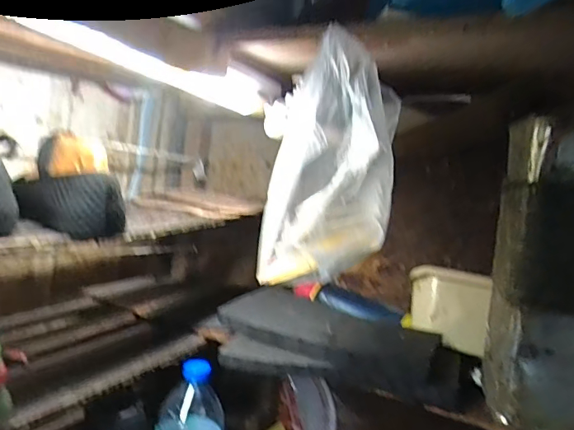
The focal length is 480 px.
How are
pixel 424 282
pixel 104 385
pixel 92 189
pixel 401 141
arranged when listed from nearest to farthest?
pixel 92 189
pixel 104 385
pixel 424 282
pixel 401 141

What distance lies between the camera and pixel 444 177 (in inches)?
28.36

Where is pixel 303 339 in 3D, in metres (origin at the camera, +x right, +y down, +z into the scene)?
(0.019, 0.146, 0.560)

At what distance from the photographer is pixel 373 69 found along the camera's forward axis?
1.499 ft

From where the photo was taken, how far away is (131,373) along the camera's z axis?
1.812ft

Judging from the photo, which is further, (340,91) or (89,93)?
(89,93)

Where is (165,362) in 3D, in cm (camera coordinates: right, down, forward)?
(-15.2, 18.4, 59.9)

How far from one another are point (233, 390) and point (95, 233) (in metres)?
0.494

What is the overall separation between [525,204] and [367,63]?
19.7 centimetres

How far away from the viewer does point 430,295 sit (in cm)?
60.3

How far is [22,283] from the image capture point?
756 millimetres

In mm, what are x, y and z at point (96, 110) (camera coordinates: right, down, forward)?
(-328, -179, 825)

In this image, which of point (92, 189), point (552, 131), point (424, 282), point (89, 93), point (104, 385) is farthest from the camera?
point (89, 93)

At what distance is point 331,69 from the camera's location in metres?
0.473

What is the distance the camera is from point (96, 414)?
1.840 ft

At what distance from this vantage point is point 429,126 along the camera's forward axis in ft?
2.258

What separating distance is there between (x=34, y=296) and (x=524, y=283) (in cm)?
72.6

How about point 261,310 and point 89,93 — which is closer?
point 261,310

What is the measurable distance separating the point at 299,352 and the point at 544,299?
11.38 inches

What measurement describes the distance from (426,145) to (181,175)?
462mm

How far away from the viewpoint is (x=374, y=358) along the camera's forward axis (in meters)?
0.513

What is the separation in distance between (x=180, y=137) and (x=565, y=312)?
0.760m

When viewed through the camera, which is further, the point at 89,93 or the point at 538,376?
the point at 89,93
